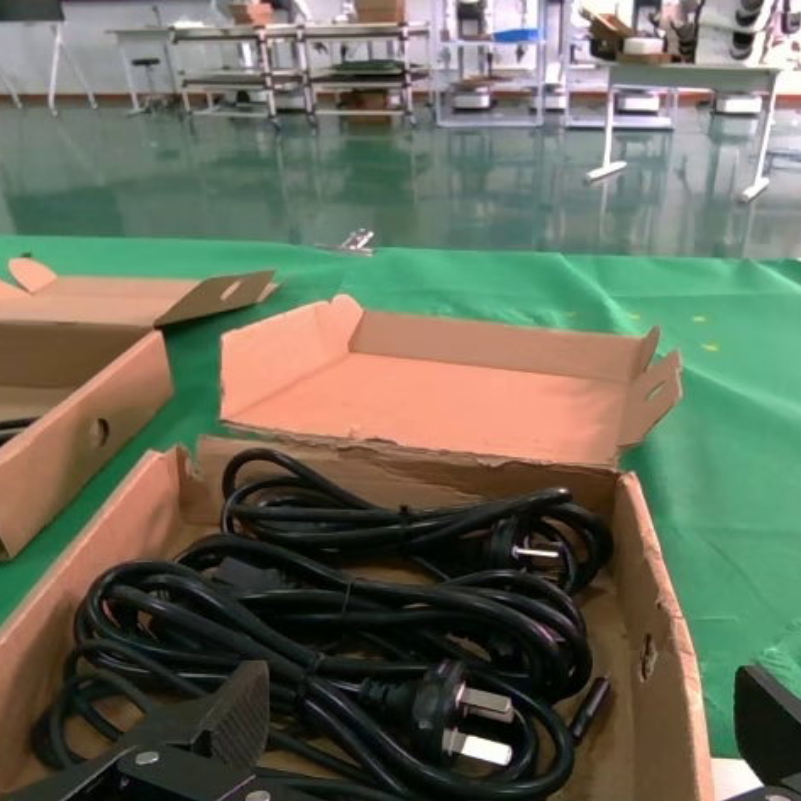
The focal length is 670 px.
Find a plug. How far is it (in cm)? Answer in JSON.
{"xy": [430, 707], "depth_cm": 22.8}
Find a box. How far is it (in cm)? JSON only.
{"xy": [65, 351], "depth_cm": 47.5}
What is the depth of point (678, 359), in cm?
39.1
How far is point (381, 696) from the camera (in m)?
0.244
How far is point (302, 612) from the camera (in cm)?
28.6
